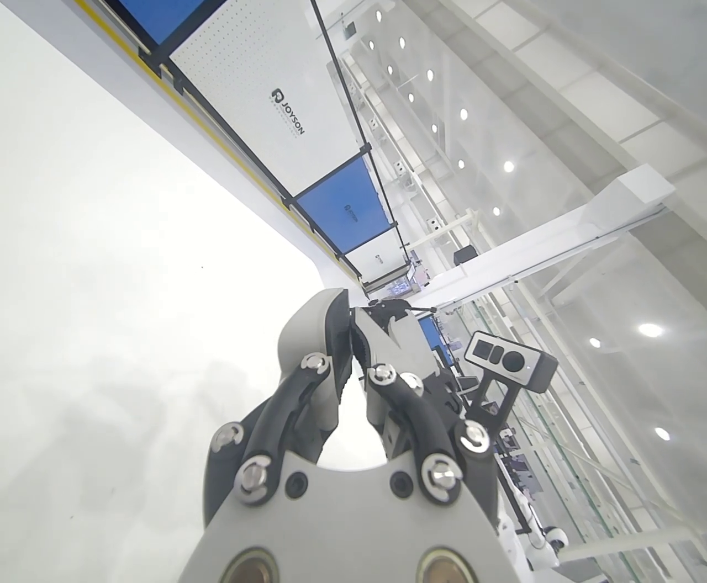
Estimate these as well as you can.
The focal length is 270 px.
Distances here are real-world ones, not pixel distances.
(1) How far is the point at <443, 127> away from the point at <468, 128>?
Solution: 0.89 m.
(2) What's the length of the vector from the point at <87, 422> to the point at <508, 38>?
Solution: 5.17 m.
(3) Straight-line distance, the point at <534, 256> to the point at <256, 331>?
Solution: 4.20 m.
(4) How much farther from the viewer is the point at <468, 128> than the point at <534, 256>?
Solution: 1.14 m.
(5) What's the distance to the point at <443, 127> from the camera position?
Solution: 5.28 m.
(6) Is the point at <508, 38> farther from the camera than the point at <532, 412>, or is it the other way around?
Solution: The point at <532, 412>.
